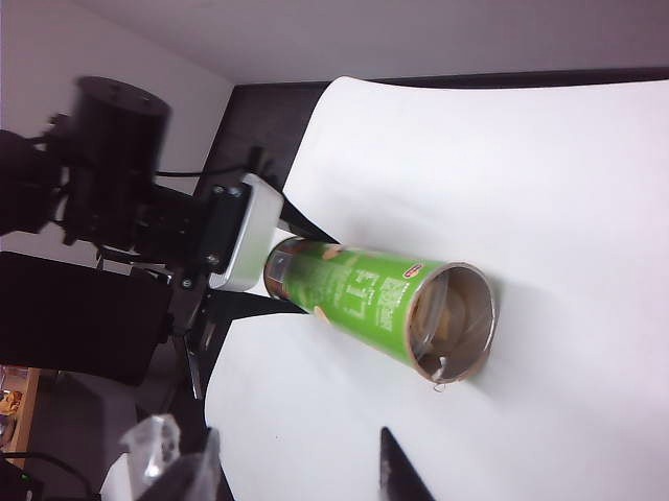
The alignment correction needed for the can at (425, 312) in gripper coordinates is 2 inches right and 4 inches down.
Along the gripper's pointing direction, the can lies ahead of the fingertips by 6 inches.
